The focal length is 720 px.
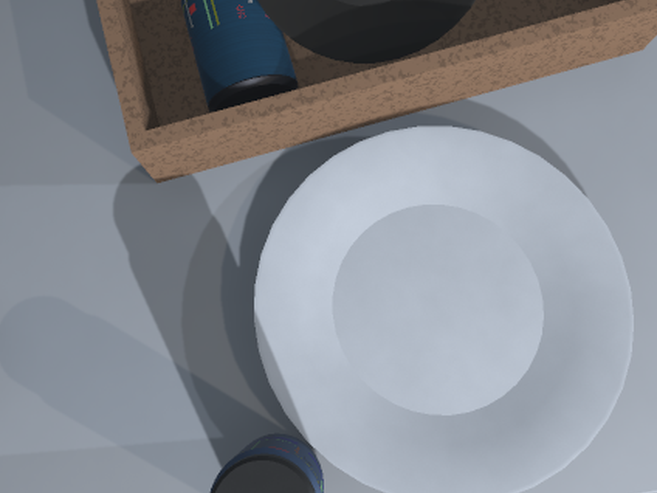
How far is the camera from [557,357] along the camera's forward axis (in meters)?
0.499

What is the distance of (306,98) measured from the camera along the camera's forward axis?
0.461m

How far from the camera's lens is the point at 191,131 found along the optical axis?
0.456 m

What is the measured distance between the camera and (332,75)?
54.0cm

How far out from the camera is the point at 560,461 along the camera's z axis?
1.559ft

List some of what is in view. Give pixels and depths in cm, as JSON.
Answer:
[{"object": "plate", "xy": [443, 315], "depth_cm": 50.8}]

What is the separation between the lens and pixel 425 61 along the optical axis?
1.528 ft

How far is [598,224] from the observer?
503 mm

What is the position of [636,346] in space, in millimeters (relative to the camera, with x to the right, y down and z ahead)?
(210, 68, 509)

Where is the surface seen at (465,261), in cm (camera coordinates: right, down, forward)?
(9.7, 1.0, 51.4)

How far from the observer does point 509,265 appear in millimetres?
514
